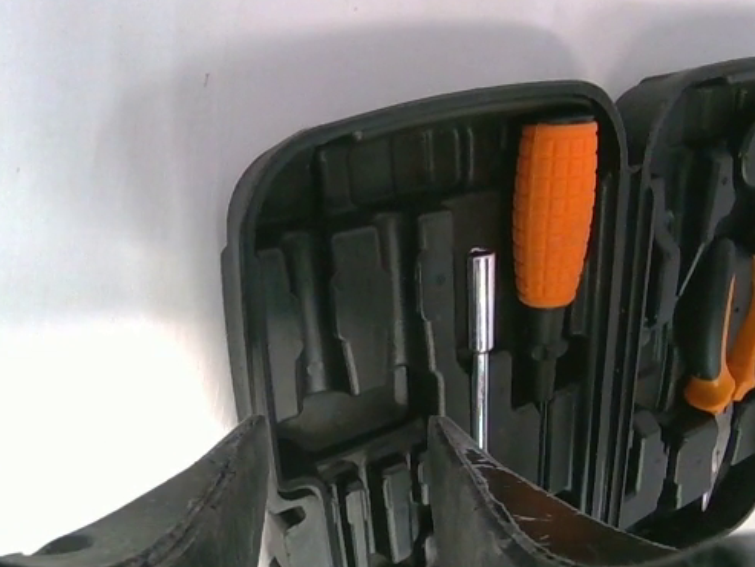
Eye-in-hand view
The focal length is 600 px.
would 6 cm of forward travel leave the gripper short of the orange-handled screwdriver at (553, 204) Answer: Yes
left or right for the orange-handled screwdriver at (553, 204) Answer: Right
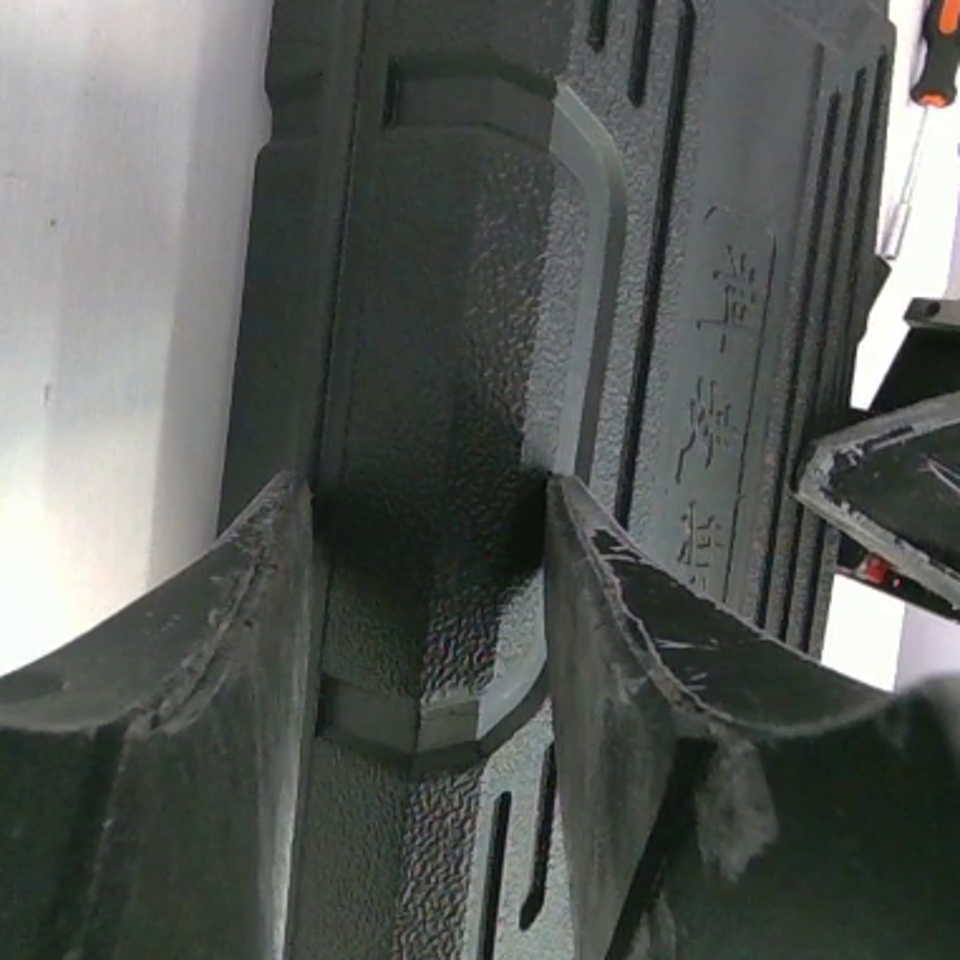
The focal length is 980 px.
would 3 cm of forward travel leave the gripper short of the case at (636, 152) Answer: Yes
left or right for the case at (636, 152) Answer: Right
